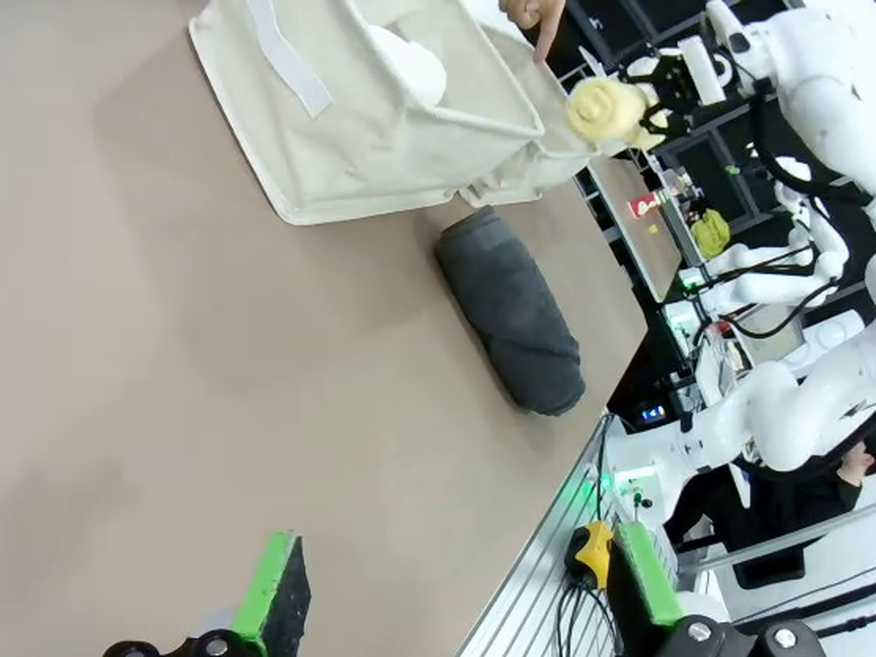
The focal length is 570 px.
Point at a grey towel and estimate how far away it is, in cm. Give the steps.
Position in the image: (511, 311)
Edges: (461, 222), (566, 410)
Size in the image = √((566 − 461)² + (410 − 222)²) = 215 px
True size ≈ 20.4 cm
Depth = focal length × true size ÷ size in the image = 570 × 20.4 ÷ 215 = 54.1 cm
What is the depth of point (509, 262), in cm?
51.7
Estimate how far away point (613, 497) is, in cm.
101.9
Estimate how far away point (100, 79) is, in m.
0.291
